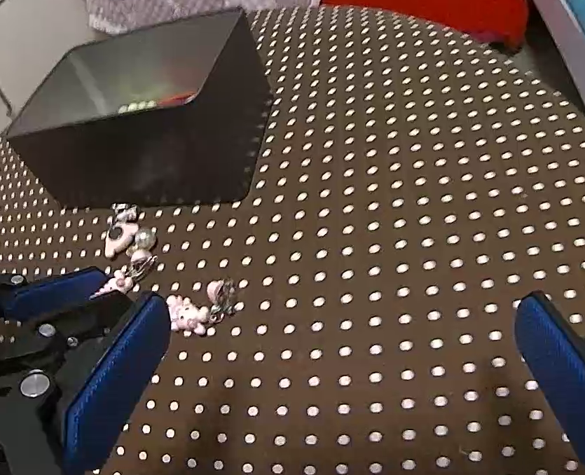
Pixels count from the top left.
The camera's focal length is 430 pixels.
Operator: What's the z-distance of the point at (16, 353) from the camera? A rough figure will do.
Robot: ~14cm.
Operator: Quick one: the point at (129, 341) or the point at (263, 354), which is farther out from the camera?
Robot: The point at (263, 354).
Operator: Distance from camera to the point at (83, 26): does it exceed 200cm? (yes/no)
Robot: No.
Operator: Depth estimate for the point at (345, 59), please. A rough figure will do.
Robot: ~28cm.
Operator: checking depth order, the point at (256, 23) or the point at (217, 338) nearer the camera?
Robot: The point at (217, 338).
Operator: how far apart the point at (129, 341) and the point at (83, 26)
A rough figure will do.
Robot: ~117cm.
Operator: how far is the point at (263, 354) from the point at (217, 338) in real life
A rough figure will do.
Robot: ~2cm.
Operator: How far is it from the point at (345, 59) over to the point at (256, 23)? A rough figure will do.
Robot: ~11cm.
